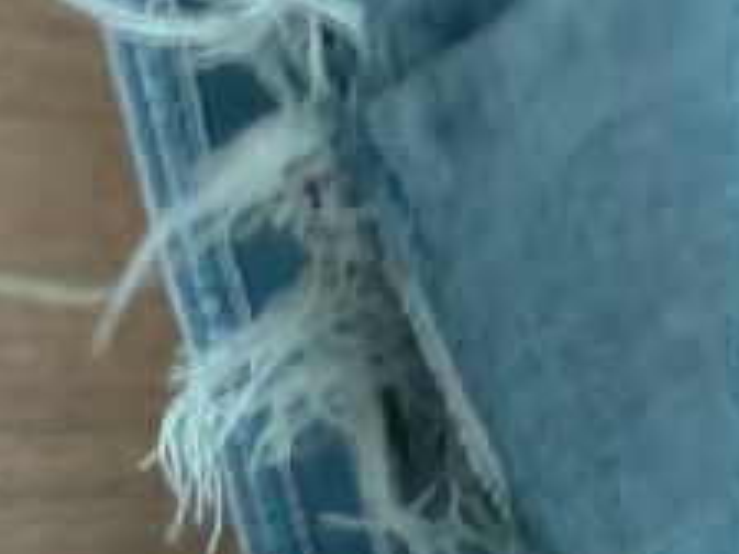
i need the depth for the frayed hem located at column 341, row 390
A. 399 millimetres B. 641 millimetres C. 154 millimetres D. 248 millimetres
C
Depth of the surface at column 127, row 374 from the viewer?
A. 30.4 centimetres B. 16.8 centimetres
B
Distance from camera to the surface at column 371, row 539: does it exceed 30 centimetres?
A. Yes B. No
B
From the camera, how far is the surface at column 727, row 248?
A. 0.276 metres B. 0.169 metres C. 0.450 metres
B
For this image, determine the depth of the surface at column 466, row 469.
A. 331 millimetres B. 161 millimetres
B
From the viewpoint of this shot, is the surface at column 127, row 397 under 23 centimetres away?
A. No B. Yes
B
